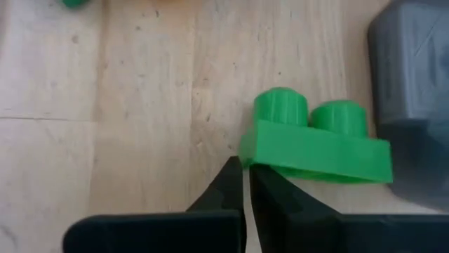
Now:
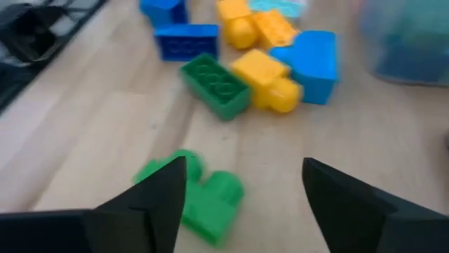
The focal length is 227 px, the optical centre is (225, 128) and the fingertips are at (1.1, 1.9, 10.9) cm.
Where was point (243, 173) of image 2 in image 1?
[108, 93]
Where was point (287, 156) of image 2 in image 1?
[174, 61]
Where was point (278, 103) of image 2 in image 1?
out of view
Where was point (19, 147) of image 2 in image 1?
out of view
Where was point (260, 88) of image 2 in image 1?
out of view
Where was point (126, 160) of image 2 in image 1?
out of view
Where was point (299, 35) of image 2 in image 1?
out of view
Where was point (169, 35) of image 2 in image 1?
out of view
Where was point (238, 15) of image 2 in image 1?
out of view
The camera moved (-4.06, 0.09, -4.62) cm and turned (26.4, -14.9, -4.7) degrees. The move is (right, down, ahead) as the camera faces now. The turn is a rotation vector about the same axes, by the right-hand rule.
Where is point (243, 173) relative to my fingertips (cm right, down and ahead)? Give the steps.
Match in image 1: (108, 93)
Lens distortion: small
Without the rotation = (108, 93) rotated by (-26.4, 14.9, 4.7) degrees = (173, 192)
Parallax in x = 173 - 243 = -70 px
Pixels from centre = 173 - 225 = -52 px
Depth = (focal length × move right - pixels from centre × move ahead) / parallax = (227 × (-4.06) - (-52) × (-4.62)) / (-70) = (-921.62 - 240.24) / (-70) = -1161.86 / (-70) = 16.6 cm
Right of the camera = (x - centre x) × depth / focal length = (243 - 225) × 16.6 / 227 = 1.3 cm
Down from the camera = (y - centre y) × depth / focal length = (173 - 128) × 16.6 / 227 = 3.3 cm
Offset = (right, down, depth) - fingertips = (1.3, 3.3, 16.6) - (1.1, 1.9, 10.9) = (0.2, 1.4, 5.7) cm
Between the fingers? no
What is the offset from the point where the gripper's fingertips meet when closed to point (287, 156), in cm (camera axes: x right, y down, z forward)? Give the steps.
Match in image 1: (174, 61)
Lens distortion: small
Without the rotation = (174, 61) rotated by (-26.4, 14.9, 4.7) degrees = (236, 167)
Parallax in x = 236 - 287 = -51 px
Pixels from centre = 236 - 225 = 11 px
Depth = (focal length × move right - pixels from centre × move ahead) / parallax = (227 × (-4.06) - 11 × (-4.62)) / (-51) = (-921.62 - (-50.82)) / (-51) = -870.8 / (-51) = 17.1 cm
Right of the camera = (x - centre x) × depth / focal length = (287 - 225) × 17.1 / 227 = 4.7 cm
Down from the camera = (y - centre y) × depth / focal length = (156 - 128) × 17.1 / 227 = 2.1 cm
Offset = (right, down, depth) - fingertips = (4.7, 2.1, 17.1) - (1.1, 1.9, 10.9) = (3.6, 0.2, 6.2) cm
Between the fingers? no
